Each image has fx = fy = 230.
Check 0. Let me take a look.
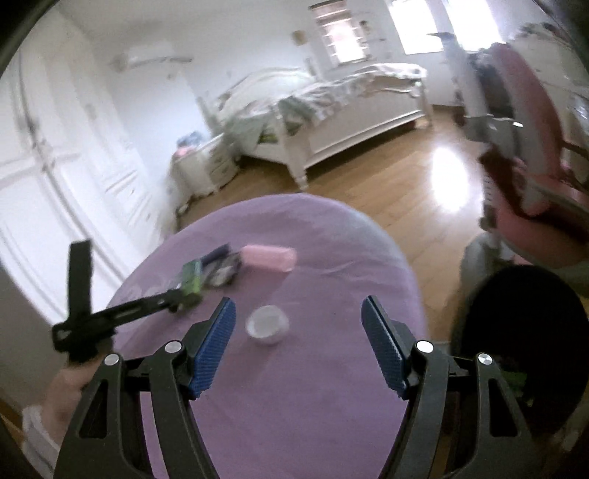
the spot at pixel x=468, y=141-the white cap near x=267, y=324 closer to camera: white cap near x=267, y=324
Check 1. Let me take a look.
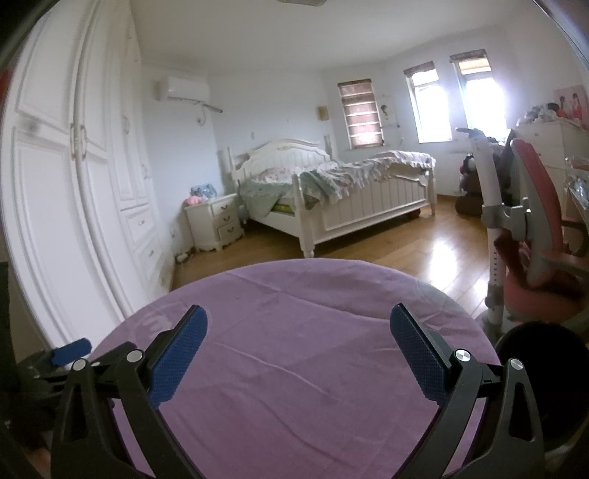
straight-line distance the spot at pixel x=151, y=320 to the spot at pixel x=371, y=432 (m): 0.37
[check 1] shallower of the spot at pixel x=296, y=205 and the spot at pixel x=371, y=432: spot at pixel x=371, y=432
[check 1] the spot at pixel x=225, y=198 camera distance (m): 2.75
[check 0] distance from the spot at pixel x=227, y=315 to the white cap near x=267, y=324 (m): 0.10
